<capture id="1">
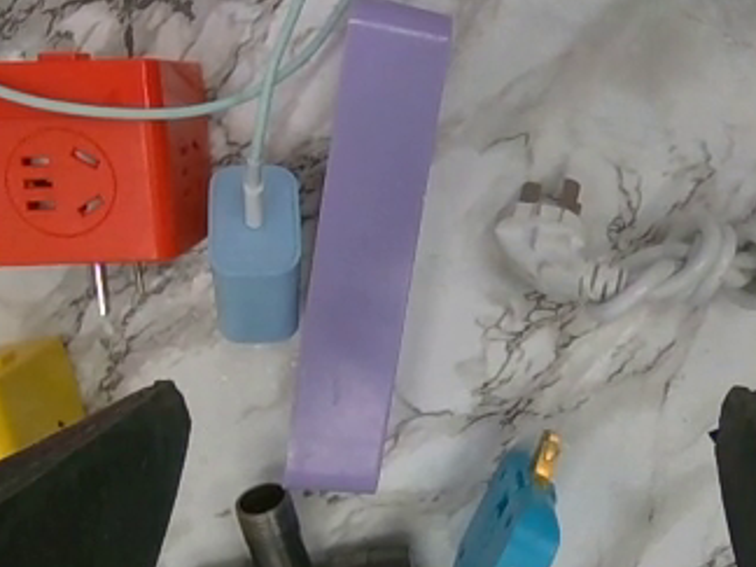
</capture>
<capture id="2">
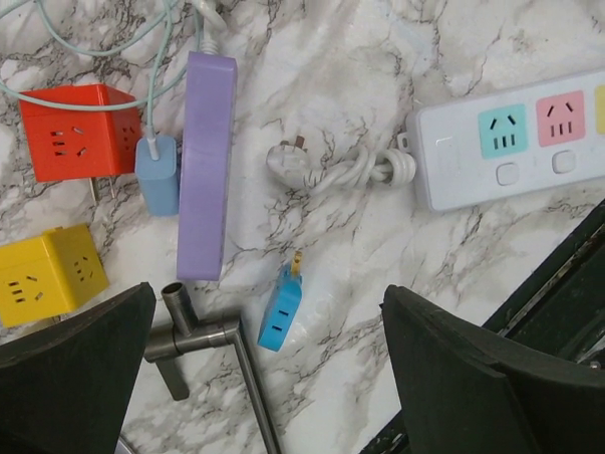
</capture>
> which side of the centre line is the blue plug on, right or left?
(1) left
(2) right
1
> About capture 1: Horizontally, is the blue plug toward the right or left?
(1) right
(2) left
1
